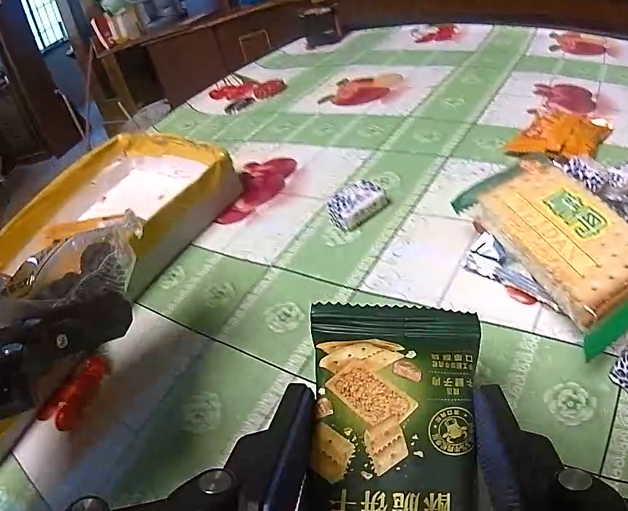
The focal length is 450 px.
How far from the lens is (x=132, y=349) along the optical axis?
25.4 centimetres

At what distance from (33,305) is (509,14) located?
1.262 metres

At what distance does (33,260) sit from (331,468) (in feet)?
0.496

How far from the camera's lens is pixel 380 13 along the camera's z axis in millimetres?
1224

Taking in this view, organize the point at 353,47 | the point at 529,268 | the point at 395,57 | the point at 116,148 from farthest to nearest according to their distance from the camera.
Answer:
1. the point at 353,47
2. the point at 395,57
3. the point at 116,148
4. the point at 529,268

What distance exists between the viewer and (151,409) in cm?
21.6

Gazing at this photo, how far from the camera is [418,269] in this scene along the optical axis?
236mm

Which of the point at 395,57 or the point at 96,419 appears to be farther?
the point at 395,57

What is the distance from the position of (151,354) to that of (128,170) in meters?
0.262

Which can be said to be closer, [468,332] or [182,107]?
[468,332]

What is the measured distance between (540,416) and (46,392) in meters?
0.276

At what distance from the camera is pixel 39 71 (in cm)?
306.4

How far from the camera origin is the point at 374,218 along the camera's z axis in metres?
0.280

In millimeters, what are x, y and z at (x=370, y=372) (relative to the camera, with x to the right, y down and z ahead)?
(15, 32, 118)

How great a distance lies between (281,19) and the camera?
4.647ft

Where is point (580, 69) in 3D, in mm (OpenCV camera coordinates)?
(271, -204, 386)

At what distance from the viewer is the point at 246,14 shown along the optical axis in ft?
4.565
